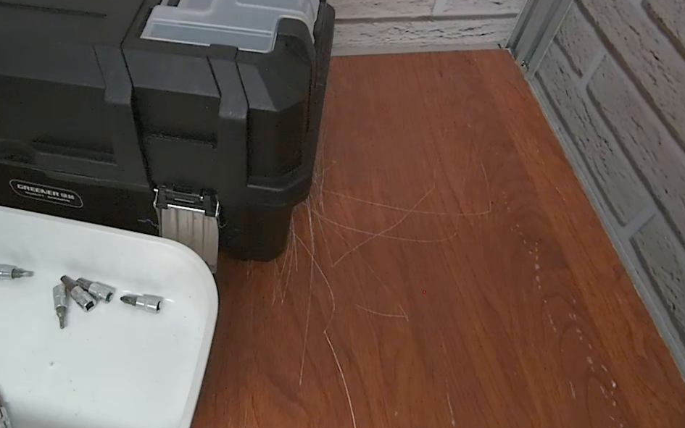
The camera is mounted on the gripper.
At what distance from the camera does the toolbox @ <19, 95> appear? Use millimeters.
274 mm

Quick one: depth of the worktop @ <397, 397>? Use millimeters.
364 mm

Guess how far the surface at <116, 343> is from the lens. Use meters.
0.342 m

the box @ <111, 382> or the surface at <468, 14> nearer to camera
The box @ <111, 382>

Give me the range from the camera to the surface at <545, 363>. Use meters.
0.400 m

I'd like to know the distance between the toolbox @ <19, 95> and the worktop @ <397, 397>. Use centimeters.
32.0 cm

